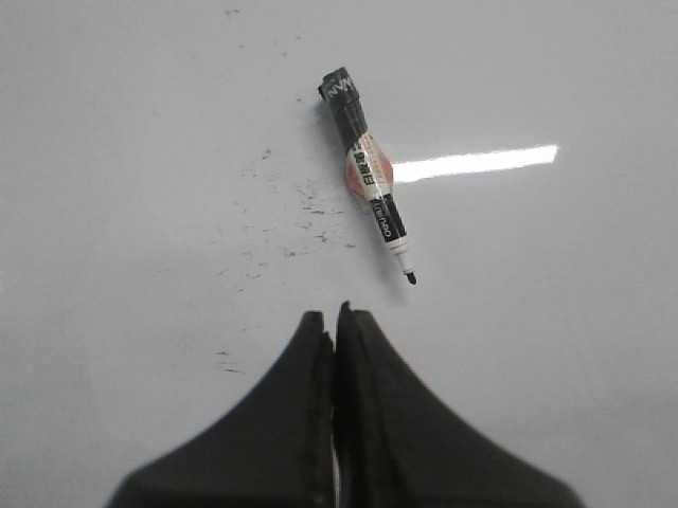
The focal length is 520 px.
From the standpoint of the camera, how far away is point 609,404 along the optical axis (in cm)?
33.9

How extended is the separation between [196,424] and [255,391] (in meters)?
0.297

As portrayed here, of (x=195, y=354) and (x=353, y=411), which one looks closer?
(x=353, y=411)

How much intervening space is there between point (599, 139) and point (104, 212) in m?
0.323

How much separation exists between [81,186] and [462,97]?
25.5 centimetres

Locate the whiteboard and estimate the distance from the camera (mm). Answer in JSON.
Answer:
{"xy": [128, 159], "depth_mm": 341}

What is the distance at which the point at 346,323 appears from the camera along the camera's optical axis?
4.58 inches

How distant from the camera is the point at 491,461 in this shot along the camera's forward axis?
0.209ft

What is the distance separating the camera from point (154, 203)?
13.49 inches

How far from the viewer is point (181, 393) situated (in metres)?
0.348

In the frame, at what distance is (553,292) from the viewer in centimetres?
33.8

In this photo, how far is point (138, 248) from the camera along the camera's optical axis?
344mm

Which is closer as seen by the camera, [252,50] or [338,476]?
[338,476]

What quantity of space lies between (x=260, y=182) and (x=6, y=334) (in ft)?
0.650

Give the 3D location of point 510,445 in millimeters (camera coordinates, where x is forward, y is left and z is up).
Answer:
(342, -111, -140)

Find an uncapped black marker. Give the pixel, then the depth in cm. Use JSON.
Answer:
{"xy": [371, 180], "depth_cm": 31.2}

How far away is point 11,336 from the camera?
0.350 m

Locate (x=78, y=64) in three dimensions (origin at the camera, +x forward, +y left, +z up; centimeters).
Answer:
(33.8, 16.8, 10.8)
